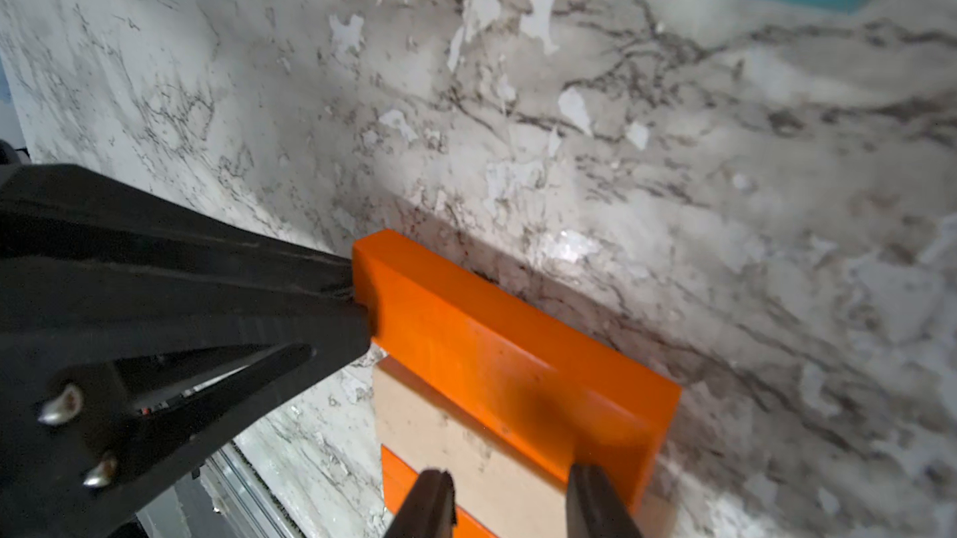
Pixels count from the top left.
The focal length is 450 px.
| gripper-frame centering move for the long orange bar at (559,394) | right by 1.2 centimeters, up by 2.2 centimeters |
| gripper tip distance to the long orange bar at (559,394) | 2.5 centimeters |
